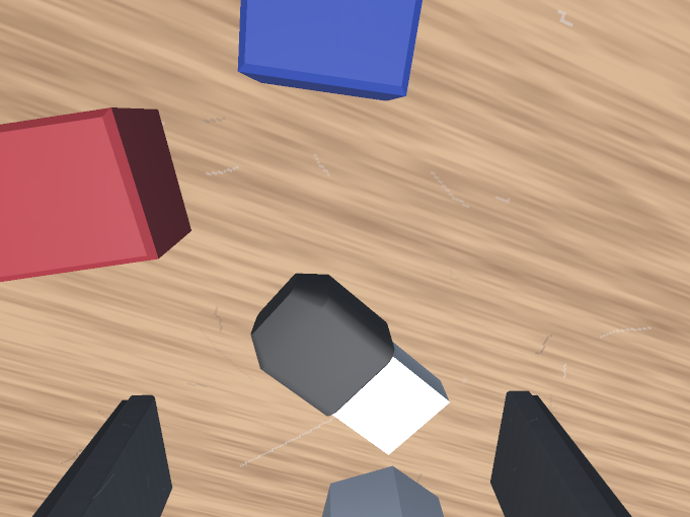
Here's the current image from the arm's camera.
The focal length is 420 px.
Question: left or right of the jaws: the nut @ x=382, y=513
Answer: right

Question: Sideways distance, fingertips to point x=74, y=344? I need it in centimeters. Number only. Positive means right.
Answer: -6.2

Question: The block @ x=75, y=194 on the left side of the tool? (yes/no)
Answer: yes

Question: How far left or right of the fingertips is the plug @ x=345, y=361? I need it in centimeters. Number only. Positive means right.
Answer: +0.3

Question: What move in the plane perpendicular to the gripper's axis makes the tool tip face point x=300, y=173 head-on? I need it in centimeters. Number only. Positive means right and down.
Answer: -0.6, -5.4

